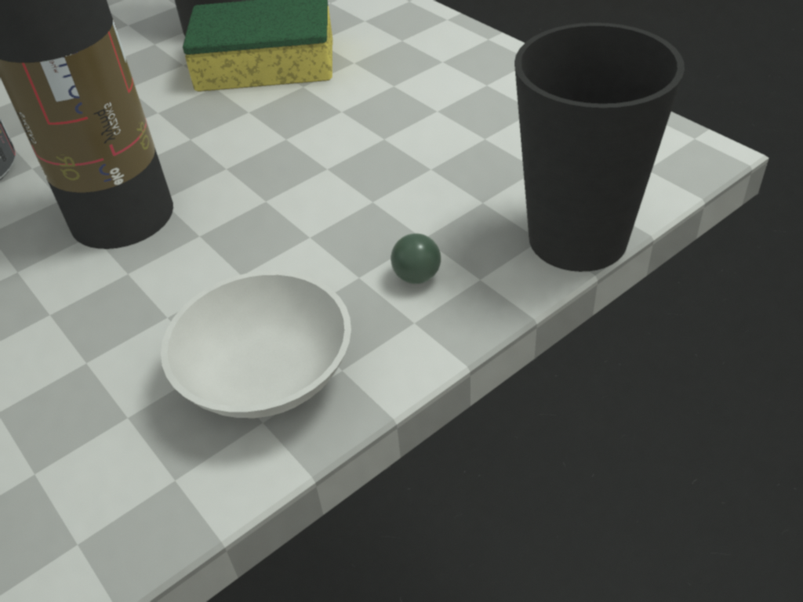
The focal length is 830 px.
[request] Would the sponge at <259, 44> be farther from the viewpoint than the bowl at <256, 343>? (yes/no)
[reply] Yes
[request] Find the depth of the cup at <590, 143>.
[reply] 36.1 cm
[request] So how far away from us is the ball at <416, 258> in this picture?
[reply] 41.0 cm
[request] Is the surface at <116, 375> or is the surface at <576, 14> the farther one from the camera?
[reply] The surface at <576, 14>
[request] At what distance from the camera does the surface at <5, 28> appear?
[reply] 37.1 cm
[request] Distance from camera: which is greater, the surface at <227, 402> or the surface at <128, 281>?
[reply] The surface at <128, 281>
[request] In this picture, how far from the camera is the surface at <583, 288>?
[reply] 42.1 cm
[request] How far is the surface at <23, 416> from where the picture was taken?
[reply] 38.3 cm
